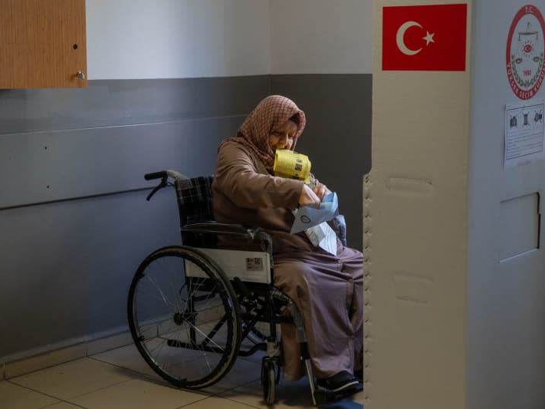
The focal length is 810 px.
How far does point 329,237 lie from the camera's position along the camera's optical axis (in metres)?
3.32

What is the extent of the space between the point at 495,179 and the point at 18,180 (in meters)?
2.18

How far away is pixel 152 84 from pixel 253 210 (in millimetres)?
1001

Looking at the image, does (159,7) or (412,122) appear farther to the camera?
(159,7)

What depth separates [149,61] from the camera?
385cm

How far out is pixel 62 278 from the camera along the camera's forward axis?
11.8ft

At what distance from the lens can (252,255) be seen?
3.07 m

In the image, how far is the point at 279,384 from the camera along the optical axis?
332 cm

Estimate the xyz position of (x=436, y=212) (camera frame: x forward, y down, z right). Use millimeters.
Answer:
(1794, 17, 361)

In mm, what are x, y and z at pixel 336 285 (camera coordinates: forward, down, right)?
(3105, 310, 246)

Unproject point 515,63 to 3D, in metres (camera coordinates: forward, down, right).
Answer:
(1.87, -0.32, 0.56)

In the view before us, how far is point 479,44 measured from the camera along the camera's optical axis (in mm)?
1713

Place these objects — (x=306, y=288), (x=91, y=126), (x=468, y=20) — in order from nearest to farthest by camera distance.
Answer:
(x=468, y=20) → (x=306, y=288) → (x=91, y=126)

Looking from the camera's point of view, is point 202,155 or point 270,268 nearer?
point 270,268

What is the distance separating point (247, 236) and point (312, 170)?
4.68 feet

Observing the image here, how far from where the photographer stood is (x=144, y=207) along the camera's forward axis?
3910mm

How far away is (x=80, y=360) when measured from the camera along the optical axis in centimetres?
368

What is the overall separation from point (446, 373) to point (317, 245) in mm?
1455

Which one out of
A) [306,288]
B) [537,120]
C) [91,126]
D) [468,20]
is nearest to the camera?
[468,20]

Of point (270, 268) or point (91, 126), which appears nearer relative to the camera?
point (270, 268)

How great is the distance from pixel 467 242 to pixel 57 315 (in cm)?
233

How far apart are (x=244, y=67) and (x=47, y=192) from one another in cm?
137

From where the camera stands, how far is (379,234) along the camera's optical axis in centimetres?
189
